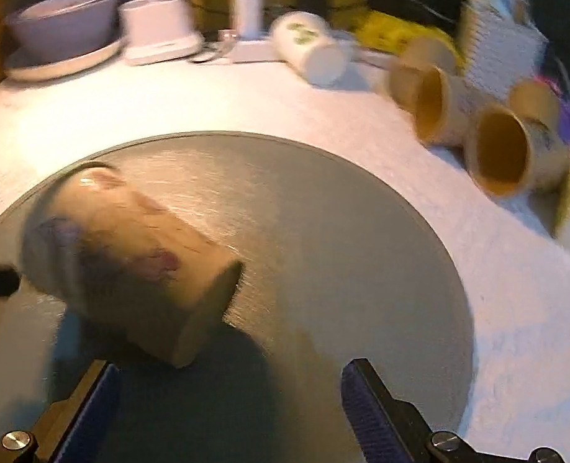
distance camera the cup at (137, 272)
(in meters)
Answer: about 0.132 meters
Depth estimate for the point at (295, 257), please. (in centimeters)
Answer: about 22.2 centimeters
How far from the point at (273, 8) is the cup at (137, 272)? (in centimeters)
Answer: about 44.0 centimeters
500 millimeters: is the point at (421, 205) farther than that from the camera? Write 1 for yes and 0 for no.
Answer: 0
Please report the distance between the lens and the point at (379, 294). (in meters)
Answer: about 0.208 meters
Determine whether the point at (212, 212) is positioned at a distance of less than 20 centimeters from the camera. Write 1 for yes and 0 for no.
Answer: 0
